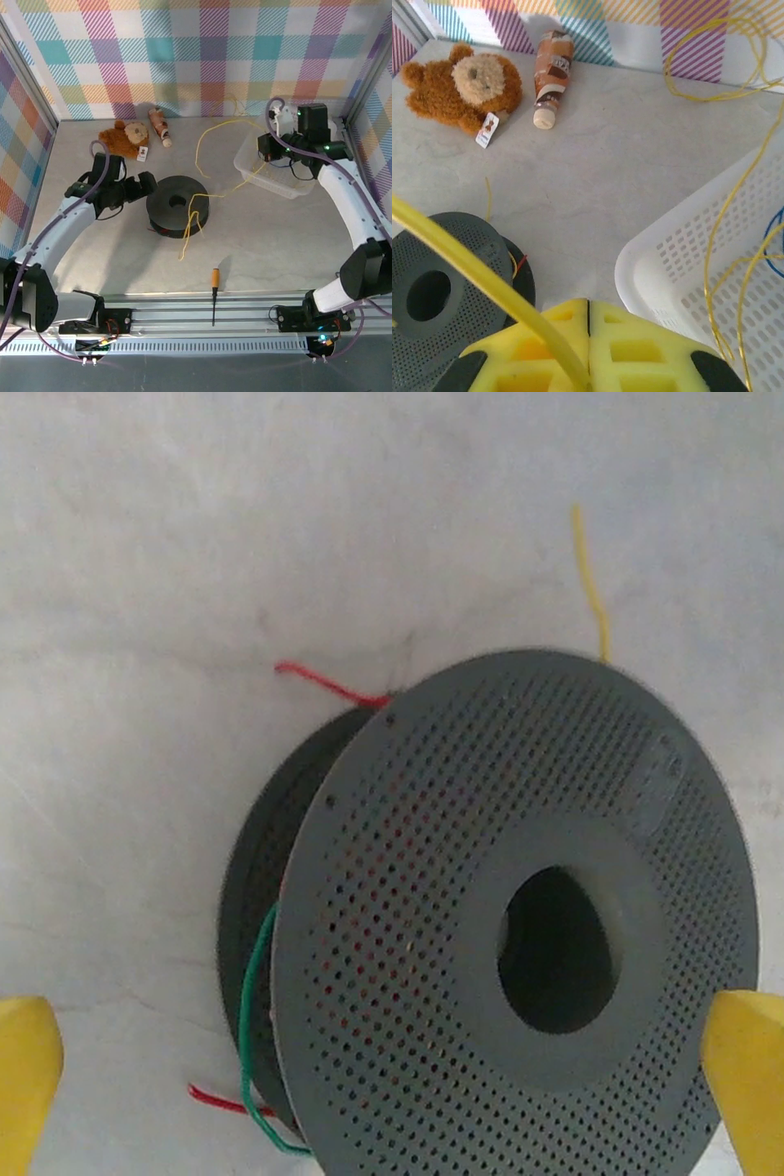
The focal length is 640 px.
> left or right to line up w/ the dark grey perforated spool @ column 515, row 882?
Right.
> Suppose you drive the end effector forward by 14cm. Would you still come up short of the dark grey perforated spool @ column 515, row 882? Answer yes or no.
No.
